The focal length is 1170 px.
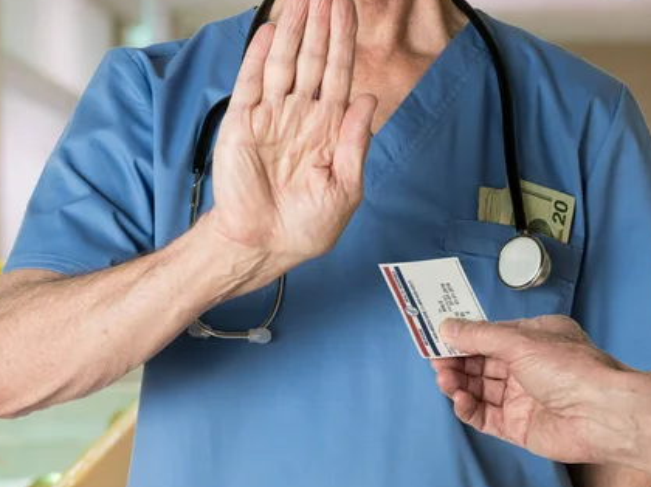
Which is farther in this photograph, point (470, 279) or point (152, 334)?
point (470, 279)

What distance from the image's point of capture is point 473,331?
91cm

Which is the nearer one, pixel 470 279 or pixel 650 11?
pixel 470 279

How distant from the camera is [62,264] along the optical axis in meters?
1.03

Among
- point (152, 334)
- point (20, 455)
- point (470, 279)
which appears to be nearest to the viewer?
point (152, 334)

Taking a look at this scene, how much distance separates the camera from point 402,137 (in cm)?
114

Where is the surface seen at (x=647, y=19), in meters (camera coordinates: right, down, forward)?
(3.27, -2.28, 11.89)

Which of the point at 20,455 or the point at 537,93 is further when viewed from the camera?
the point at 20,455

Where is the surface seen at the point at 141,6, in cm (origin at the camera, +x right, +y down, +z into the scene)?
(-167, -215, 1078)

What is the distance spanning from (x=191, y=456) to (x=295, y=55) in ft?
1.23

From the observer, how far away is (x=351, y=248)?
1.09m

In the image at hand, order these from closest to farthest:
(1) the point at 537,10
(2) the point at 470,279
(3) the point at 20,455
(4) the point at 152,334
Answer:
1. (4) the point at 152,334
2. (2) the point at 470,279
3. (3) the point at 20,455
4. (1) the point at 537,10

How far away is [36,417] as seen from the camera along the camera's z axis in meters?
2.40

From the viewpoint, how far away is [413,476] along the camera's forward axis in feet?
3.36

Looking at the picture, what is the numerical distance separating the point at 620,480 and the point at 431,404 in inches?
9.4

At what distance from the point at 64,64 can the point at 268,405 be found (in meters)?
8.94

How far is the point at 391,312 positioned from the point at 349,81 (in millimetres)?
254

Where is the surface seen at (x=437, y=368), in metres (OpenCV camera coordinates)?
(0.09, 0.11, 0.98)

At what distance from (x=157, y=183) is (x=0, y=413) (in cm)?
25

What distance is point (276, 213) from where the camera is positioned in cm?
89

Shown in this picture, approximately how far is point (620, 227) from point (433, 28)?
285 millimetres

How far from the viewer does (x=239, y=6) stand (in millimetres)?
10769

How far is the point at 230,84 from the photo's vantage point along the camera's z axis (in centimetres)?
116
